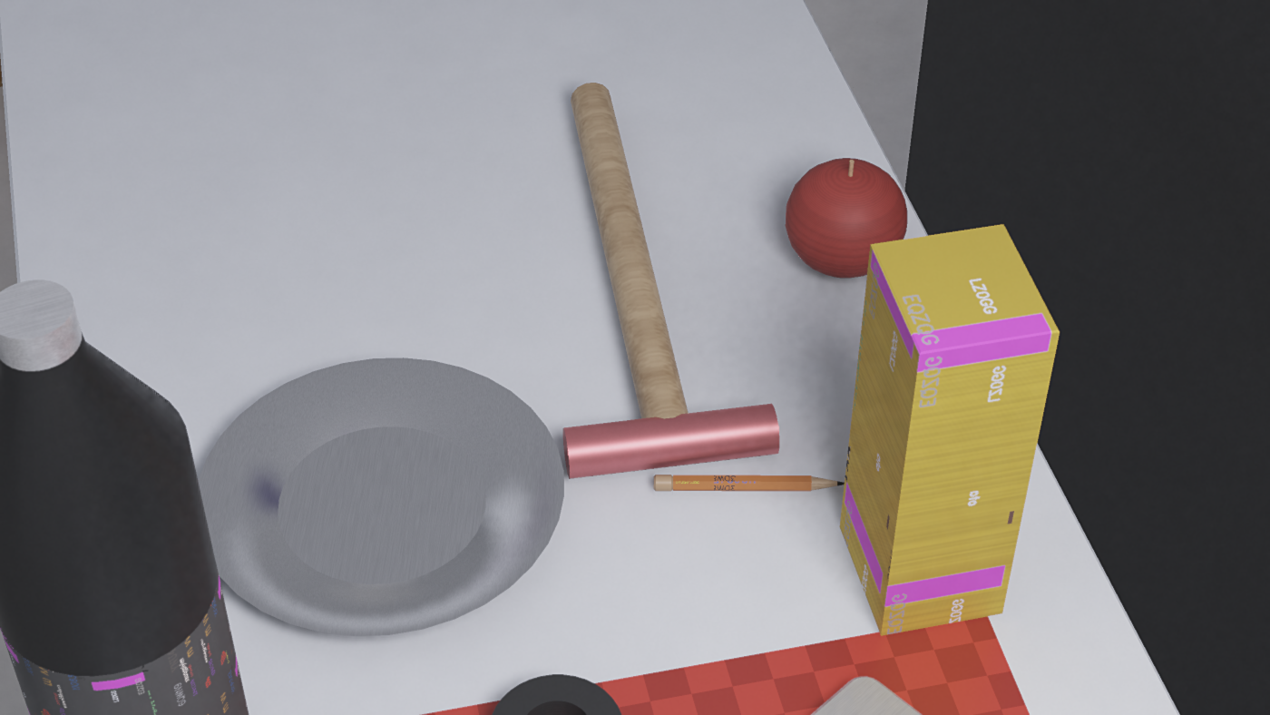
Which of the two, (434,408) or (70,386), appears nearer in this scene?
(70,386)

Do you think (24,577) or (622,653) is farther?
(622,653)

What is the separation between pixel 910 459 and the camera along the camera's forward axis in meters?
0.94

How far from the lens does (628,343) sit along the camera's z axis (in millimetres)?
1152

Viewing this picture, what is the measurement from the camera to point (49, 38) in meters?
1.37

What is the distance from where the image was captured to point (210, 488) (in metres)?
1.08

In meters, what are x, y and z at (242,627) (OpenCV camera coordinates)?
(-0.192, 0.132, 1.039)

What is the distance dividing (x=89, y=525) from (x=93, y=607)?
0.04 metres

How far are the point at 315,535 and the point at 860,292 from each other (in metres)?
0.34

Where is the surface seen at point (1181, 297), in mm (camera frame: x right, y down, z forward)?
(351, -39, 1365)

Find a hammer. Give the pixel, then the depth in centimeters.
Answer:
[646, 335], 114.6 centimeters

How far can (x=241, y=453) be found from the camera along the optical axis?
110.2 centimetres

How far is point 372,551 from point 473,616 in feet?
0.21

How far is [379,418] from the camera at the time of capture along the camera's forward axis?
112.9 centimetres

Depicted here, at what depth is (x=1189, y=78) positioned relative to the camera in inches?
51.14

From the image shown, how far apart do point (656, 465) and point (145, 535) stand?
1.207ft

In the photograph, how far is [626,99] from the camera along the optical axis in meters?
1.33

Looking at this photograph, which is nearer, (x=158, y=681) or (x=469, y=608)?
(x=158, y=681)

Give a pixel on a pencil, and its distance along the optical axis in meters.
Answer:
(741, 483), 1.095 meters
